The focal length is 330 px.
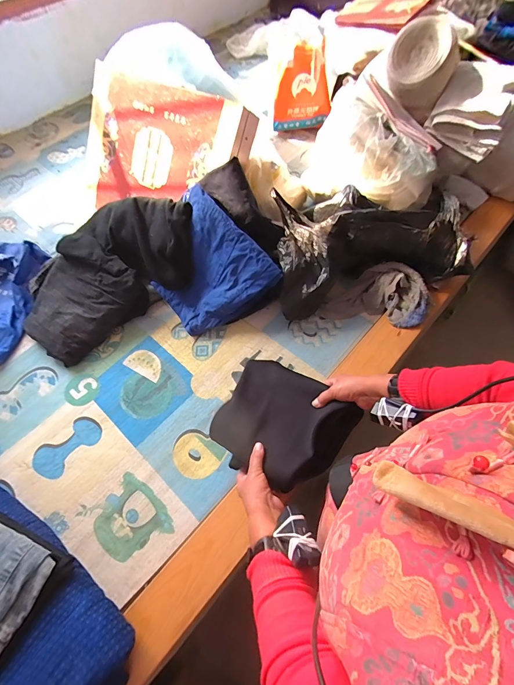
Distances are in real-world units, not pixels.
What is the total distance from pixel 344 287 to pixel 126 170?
71.2cm

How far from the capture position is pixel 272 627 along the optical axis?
1.109ft

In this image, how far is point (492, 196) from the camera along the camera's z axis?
0.991 metres

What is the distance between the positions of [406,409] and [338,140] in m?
0.812

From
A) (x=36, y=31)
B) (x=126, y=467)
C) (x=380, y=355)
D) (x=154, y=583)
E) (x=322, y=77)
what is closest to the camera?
(x=154, y=583)

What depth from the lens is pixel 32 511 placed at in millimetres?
650

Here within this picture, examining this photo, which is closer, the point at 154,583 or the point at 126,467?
the point at 154,583

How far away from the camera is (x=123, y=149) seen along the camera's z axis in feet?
3.068

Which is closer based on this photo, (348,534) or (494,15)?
(348,534)

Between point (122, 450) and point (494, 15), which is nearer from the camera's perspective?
point (122, 450)

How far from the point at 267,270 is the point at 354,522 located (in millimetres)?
564

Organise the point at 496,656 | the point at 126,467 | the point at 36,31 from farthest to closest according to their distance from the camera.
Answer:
1. the point at 36,31
2. the point at 126,467
3. the point at 496,656

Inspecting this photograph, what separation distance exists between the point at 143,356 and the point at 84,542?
0.398 meters

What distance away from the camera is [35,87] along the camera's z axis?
137.7cm

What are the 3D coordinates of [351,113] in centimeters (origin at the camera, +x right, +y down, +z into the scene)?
(24.9, -60.0, 85.7)

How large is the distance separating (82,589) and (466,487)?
604 millimetres

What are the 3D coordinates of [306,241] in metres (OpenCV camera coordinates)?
(0.120, -0.244, 0.789)

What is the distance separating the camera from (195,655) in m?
1.184

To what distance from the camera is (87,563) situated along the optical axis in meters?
0.599

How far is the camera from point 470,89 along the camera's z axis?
0.859 m

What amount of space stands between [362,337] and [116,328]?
0.633m

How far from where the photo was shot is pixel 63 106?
1496mm

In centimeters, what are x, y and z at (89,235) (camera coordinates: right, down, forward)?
(-44.4, -28.4, 86.8)
